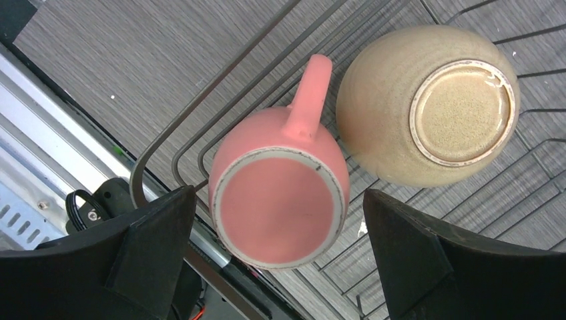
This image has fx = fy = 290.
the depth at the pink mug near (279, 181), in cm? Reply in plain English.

Roughly 12.0 centimetres from the viewpoint.

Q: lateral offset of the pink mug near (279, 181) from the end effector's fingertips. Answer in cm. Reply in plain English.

About 0.2 centimetres to the right, I think.

